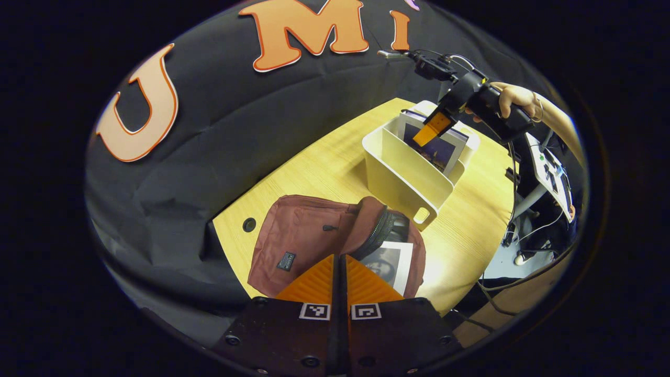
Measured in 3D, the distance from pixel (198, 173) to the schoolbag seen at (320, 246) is 15.7 inches.
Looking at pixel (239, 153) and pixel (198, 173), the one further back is pixel (239, 153).
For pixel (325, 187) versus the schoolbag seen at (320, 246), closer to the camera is the schoolbag seen at (320, 246).
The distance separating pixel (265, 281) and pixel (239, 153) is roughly 15.6 inches.
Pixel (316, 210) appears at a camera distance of 15.9 inches.
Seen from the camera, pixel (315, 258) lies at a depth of 14.0 inches.
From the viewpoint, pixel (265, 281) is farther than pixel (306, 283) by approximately 8.6 inches.
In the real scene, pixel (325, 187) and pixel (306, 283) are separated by 18.4 inches, point to point.
